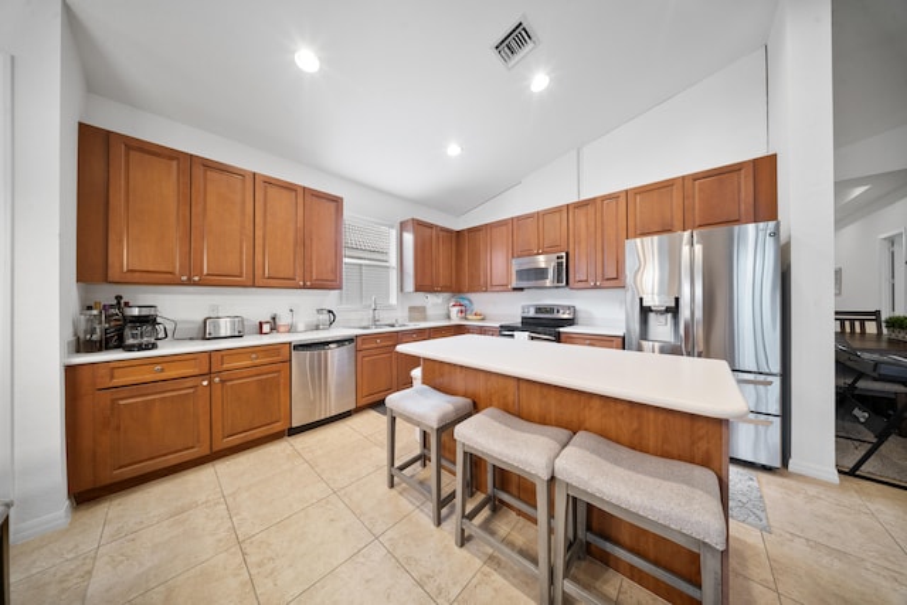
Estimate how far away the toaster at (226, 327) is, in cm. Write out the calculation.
Edges: (202, 328), (244, 327)
Real span ≈ 36.2 cm
Span in the image = sqrt((244 - 202)^2 + (328 - 327)^2) = 42 px
Focal length ≈ 290 px
Depth = focal length * real span / span in the image = 290 * 36.2 / 42 = 250.0 cm
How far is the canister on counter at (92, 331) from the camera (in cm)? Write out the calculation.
Edges: (89, 309), (89, 353)
Real span ≈ 29.4 cm
Span in the image = 353 - 309 = 44 px
Depth = focal length * real span / span in the image = 290 * 29.4 / 44 = 193.8 cm
